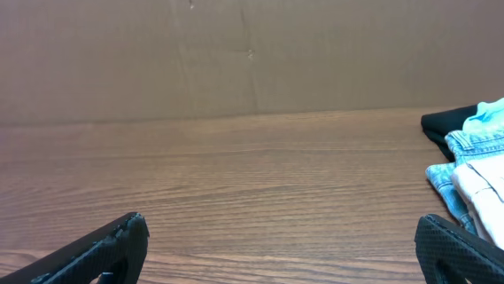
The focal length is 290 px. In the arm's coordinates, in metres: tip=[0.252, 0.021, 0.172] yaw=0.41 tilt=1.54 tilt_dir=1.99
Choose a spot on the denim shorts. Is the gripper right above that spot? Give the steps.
Denim shorts: pixel (476, 145)
Spot straight below the gripper: below the picture
Offset right in the picture ≈ 0.237 m
Offset up in the picture ≈ 0.250 m
Picture right, in the arm's axes = (cos(yaw), sin(yaw)) = (cos(0.41), sin(0.41)) = (0.917, 0.399)
Picture up, in the arm's axes = (-sin(yaw), cos(yaw)) = (-0.399, 0.917)
Move = offset right * picture right + offset up * picture up = 0.237 * (0.917, 0.399) + 0.250 * (-0.399, 0.917) = (0.118, 0.324) m
New position = tip + move = (0.252, 0.021) + (0.118, 0.324) = (0.370, 0.345) m
Length of the move = sqrt(0.118^2 + 0.324^2) = 0.345 m
Lined up (within 0.02 m)? 0.345 >= 0.02, so no
